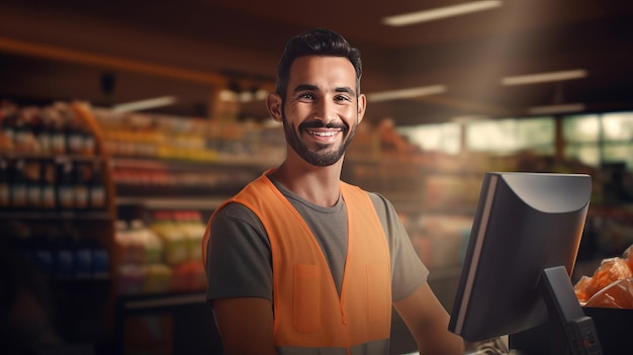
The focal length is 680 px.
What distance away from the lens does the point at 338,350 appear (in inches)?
66.1

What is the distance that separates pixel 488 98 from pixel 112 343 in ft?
31.8

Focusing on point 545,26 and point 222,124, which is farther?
point 545,26

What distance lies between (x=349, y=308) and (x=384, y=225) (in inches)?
10.8

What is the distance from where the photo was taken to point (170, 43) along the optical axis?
7.93m

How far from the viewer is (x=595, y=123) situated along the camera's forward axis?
548 inches

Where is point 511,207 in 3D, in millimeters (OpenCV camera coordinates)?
(341, 53, 1188)

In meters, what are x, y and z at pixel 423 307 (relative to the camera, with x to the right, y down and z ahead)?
(0.29, 0.35, 1.81)

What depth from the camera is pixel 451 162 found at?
22.7ft

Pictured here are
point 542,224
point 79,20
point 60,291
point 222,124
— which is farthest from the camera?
point 79,20

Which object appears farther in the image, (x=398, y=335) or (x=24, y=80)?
(x=24, y=80)

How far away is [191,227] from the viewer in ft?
16.1

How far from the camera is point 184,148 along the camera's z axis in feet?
16.6

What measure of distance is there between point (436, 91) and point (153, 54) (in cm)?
528

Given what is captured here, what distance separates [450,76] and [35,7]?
600cm

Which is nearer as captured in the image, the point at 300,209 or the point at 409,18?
the point at 300,209

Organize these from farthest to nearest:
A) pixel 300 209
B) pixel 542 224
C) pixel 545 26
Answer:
pixel 545 26, pixel 300 209, pixel 542 224

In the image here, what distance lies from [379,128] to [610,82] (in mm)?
6505

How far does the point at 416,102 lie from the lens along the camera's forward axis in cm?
1370

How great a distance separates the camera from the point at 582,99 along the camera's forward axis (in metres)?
12.0

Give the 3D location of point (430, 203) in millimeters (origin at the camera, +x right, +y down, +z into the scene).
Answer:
(1095, 253, 6520)

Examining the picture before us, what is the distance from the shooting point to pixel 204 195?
5156 mm

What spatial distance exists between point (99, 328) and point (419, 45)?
6.77 meters
